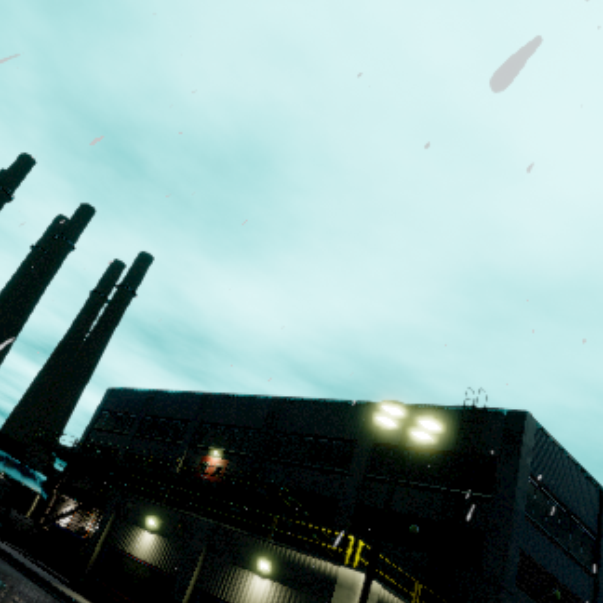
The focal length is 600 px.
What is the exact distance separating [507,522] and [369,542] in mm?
6911

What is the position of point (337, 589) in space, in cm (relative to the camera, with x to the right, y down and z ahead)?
(83, 918, 2202)

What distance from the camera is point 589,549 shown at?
3399 centimetres

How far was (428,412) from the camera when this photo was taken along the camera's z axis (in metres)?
34.3

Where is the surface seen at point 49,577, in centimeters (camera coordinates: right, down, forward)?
(-1257, 1313, 2979)

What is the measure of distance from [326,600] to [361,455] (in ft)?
43.4

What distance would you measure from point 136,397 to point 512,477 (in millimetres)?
34910

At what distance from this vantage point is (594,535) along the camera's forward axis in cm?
3436

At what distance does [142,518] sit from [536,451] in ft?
62.7

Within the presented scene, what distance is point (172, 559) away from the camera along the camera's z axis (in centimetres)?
2796

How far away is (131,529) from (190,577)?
606 cm

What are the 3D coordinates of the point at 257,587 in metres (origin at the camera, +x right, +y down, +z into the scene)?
(-2.01, 10.33, 24.30)

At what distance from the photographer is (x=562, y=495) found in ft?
107

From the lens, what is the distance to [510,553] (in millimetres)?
28269

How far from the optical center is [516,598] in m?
28.5

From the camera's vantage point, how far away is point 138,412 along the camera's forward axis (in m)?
53.0

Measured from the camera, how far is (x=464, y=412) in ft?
108
